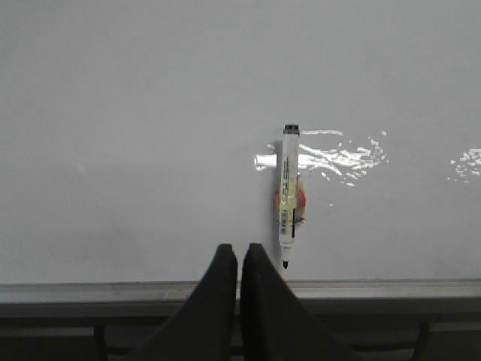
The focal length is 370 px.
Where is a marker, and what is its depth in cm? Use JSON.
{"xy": [288, 189], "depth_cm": 34.1}
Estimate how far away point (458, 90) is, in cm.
37.5
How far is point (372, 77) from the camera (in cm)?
37.4
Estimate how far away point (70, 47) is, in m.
0.37
